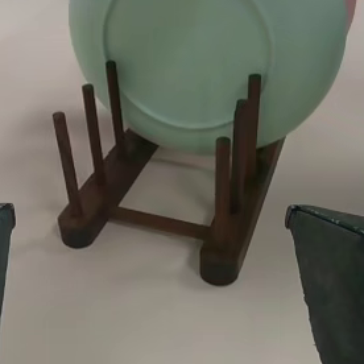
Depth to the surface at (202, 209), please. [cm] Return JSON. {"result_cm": 35.7}
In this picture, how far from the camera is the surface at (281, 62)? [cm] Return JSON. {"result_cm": 30.3}
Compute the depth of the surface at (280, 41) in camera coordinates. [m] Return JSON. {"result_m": 0.296}
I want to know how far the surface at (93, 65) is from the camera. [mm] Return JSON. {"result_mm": 334}
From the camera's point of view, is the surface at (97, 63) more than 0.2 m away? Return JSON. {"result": true}
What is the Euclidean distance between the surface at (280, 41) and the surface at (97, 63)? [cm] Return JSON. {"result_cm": 11.4}
